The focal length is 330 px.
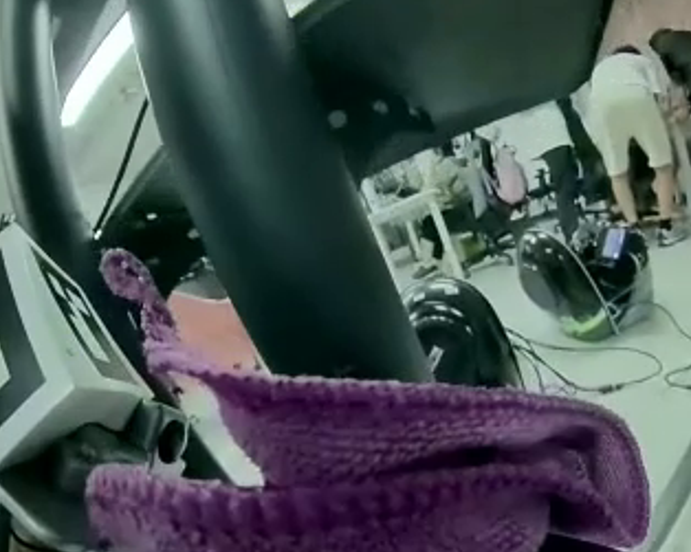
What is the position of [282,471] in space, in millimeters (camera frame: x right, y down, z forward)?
(-15, 39, 64)

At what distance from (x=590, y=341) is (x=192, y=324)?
1803 mm

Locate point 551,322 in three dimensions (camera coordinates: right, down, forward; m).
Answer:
(0.784, 0.154, 1.117)

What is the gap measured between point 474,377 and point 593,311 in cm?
50.3

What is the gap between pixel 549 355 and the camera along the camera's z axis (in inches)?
35.12

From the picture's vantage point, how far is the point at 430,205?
2450mm

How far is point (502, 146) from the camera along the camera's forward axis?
93.18 inches

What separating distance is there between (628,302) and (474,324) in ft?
1.918

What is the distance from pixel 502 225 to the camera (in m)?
2.574

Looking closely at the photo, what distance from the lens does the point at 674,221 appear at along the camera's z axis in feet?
4.462

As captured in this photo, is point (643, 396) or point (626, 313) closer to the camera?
point (643, 396)

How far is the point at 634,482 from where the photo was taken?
63 mm

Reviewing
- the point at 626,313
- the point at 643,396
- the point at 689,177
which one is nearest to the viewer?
the point at 643,396

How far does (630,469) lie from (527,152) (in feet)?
7.938

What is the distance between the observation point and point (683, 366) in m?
0.512

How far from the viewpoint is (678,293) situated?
0.826 metres
